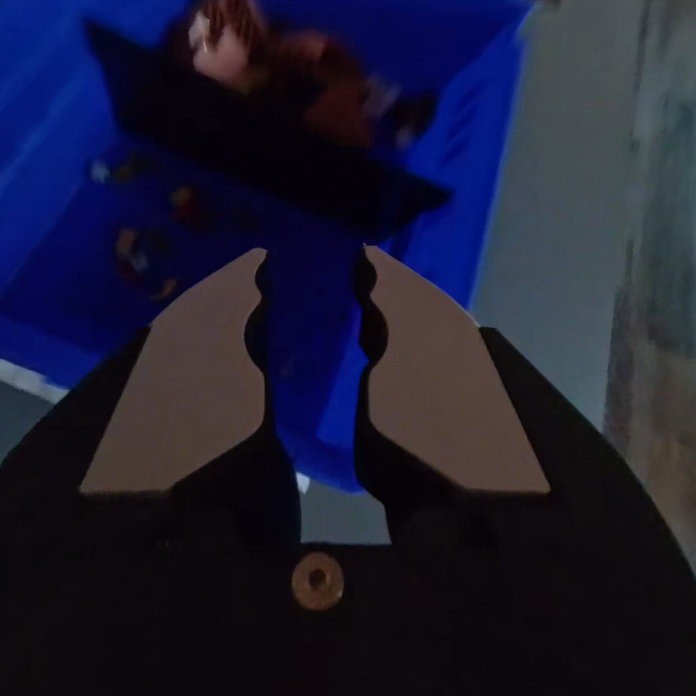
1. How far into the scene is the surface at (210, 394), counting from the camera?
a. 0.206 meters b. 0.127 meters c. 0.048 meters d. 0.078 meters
d. 0.078 meters
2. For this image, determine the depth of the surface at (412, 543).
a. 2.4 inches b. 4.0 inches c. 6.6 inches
a. 2.4 inches
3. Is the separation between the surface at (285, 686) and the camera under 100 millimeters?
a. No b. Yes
b. Yes
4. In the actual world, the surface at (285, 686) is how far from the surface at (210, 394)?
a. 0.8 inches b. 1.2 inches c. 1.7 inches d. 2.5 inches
c. 1.7 inches
